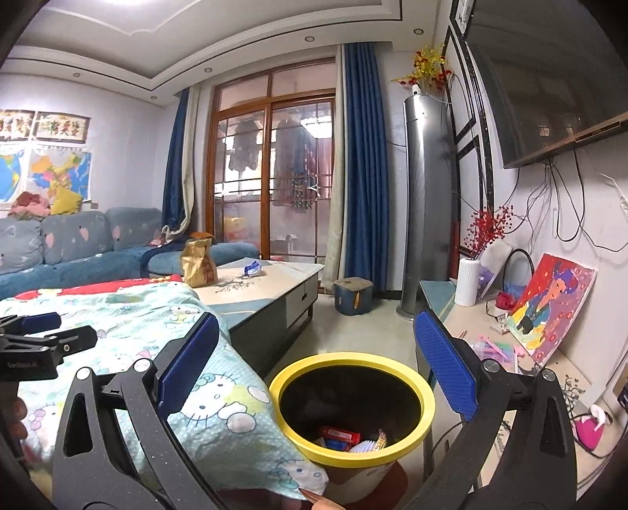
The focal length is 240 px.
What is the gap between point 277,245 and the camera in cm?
276.9

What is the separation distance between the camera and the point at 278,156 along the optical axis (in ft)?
8.643

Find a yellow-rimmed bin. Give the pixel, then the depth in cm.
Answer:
(426, 408), 28.1 cm

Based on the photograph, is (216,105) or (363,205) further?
(216,105)

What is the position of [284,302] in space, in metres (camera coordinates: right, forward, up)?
(-0.148, 1.211, -0.269)

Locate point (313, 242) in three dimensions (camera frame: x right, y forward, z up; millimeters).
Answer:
(0, 2616, 84)

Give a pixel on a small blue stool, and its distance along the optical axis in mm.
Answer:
[353,296], 1839 mm

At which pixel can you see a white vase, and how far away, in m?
(467,281), 0.852 m

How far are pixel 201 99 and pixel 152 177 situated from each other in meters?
1.355

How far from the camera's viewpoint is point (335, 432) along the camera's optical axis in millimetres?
423

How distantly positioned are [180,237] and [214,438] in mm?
2768

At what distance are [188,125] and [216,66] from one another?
0.859 m

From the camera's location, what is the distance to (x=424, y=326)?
0.338 ft

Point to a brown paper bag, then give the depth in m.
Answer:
(198, 263), 1.144 m

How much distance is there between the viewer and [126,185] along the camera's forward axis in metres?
2.519

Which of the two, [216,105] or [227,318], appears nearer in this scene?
[227,318]

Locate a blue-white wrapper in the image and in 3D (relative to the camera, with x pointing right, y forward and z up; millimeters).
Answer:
(252, 268), at (-364, 1420, -109)

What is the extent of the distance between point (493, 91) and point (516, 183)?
42.0 centimetres

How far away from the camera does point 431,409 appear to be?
275 mm

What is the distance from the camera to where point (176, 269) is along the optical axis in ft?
5.810

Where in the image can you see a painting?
(550, 302)

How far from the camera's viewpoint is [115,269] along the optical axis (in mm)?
1641

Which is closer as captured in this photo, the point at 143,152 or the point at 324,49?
the point at 324,49
